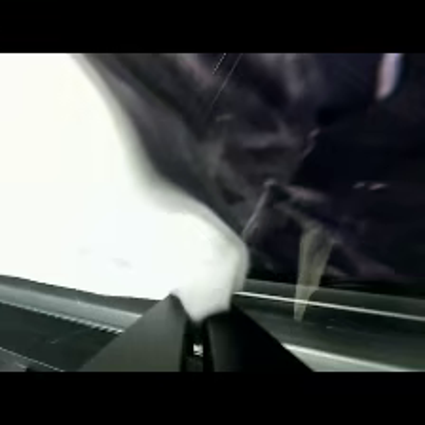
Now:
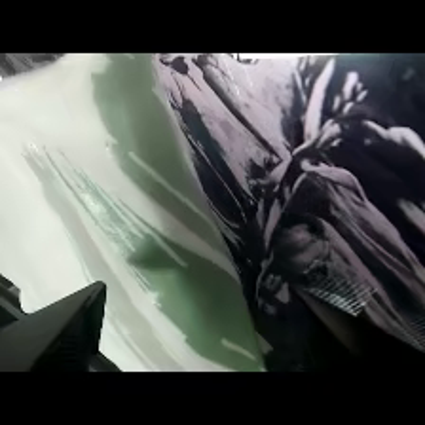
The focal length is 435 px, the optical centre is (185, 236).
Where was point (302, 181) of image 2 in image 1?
out of view
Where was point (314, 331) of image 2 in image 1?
on the gripper
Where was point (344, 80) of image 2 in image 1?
out of view
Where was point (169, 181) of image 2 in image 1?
out of view
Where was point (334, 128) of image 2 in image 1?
out of view
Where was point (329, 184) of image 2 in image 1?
out of view
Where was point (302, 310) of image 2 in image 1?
on the gripper
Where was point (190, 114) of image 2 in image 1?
out of view
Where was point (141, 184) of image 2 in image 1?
out of view
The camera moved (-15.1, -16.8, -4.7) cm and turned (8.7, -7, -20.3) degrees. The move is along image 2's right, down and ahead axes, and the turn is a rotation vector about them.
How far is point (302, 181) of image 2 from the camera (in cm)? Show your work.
In image 1: out of view, so can't triangulate
Depth ~ 15.6 cm
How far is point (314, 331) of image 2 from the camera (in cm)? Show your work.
In image 1: it moves with the camera, so can't triangulate
Depth ~ 15.5 cm
